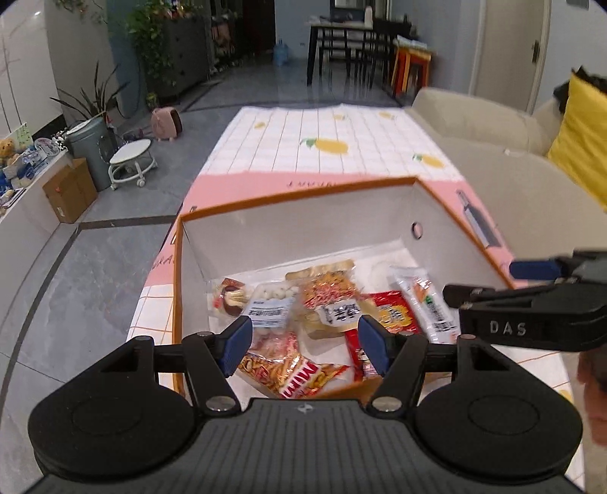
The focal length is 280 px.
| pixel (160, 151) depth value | 155.8 cm. |
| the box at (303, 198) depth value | 30.7 cm. |
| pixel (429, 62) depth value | 192.3 cm. |
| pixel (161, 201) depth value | 117.3 cm. |
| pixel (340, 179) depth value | 53.1 cm. |
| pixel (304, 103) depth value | 221.9 cm. |
